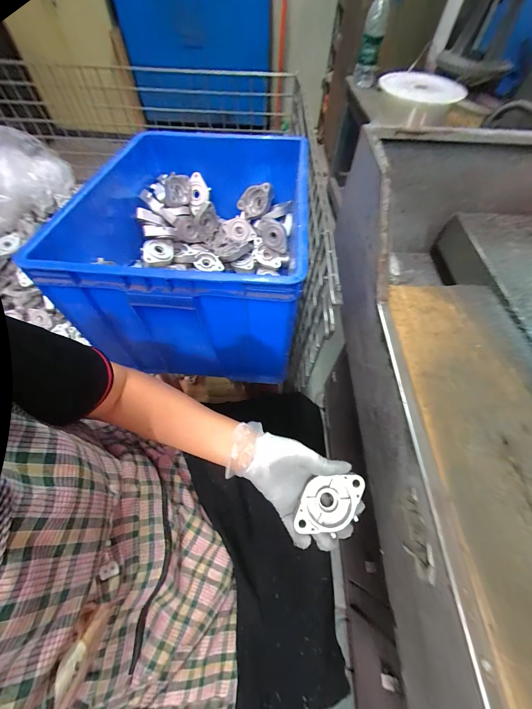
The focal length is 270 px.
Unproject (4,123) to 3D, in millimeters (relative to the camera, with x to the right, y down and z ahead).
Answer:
(-879, -779, 913)

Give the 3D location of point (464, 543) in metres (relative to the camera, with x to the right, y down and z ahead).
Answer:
(0.181, 0.173, 0.247)

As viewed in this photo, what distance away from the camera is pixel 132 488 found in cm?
36.1

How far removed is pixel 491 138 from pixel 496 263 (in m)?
0.221

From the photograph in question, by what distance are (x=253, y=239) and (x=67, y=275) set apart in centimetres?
50.1

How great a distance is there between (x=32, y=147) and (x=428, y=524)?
58.65 inches

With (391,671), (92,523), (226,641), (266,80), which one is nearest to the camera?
(92,523)

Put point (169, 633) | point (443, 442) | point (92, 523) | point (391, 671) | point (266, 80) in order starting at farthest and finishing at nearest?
point (266, 80) > point (391, 671) > point (169, 633) > point (443, 442) > point (92, 523)

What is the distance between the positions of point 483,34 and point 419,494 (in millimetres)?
1968

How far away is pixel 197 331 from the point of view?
479 mm

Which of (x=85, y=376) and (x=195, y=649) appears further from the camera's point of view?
(x=195, y=649)

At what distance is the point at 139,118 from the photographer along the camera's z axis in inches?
37.58

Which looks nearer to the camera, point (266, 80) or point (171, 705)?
point (171, 705)

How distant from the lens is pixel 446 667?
0.758 ft

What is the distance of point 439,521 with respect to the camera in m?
0.250

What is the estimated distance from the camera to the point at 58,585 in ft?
0.661

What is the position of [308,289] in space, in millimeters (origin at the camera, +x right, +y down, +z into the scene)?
(85, -132, 549)

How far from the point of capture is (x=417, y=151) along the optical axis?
0.498m

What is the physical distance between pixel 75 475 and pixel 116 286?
0.271 meters

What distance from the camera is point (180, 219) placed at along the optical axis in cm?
67.6

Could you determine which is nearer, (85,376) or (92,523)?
(92,523)

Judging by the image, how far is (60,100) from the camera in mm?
890

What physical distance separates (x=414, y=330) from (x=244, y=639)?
0.517m
